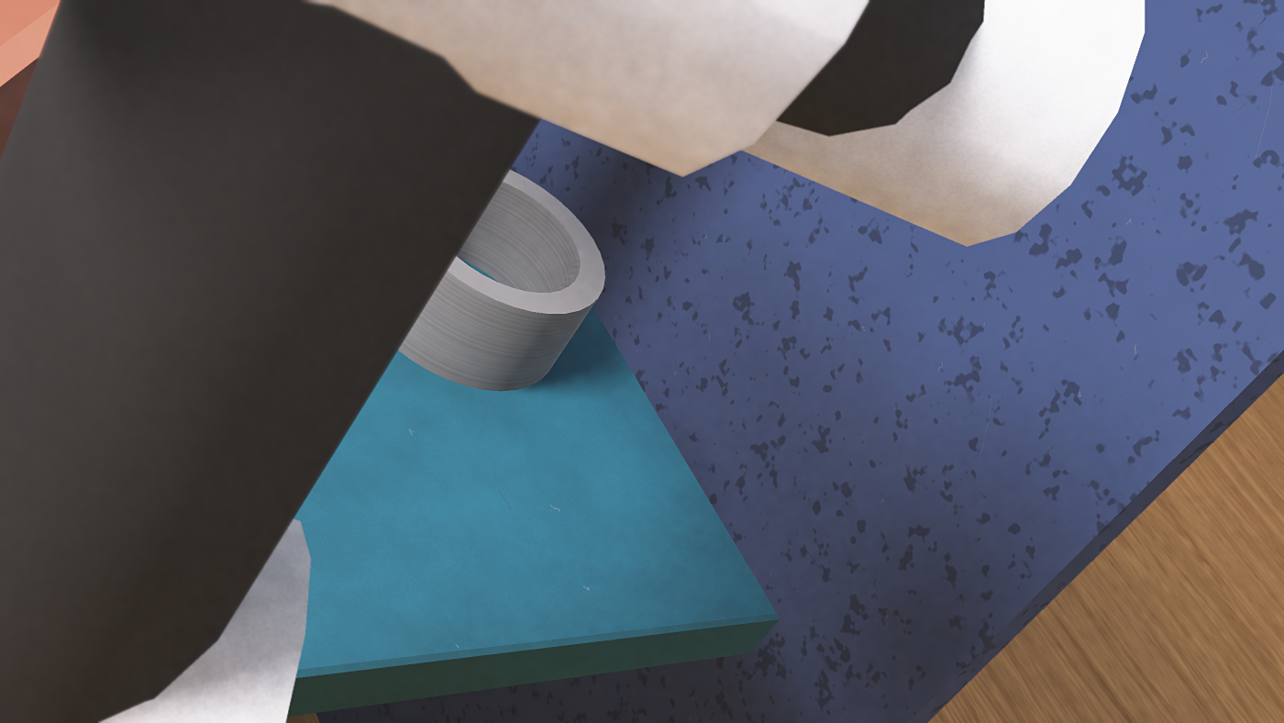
Prompt: closer to camera: the surface at (379, 442) or the surface at (1065, 549)?
Response: surface at (379, 442)

Prompt: What's the as-the-crow-flies distance from the surface at (383, 217) to the surface at (20, 50)? I need it in m. Digits only.
Response: 0.317

Prompt: For the log: distance between the surface at (647, 59) and the surface at (484, 339)? I need it in m. Digits only.
Response: 0.483

Prompt: Tell me how far it is between the surface at (379, 442) and the surface at (1065, 549). I need it in m. Digits only.
Response: 0.342

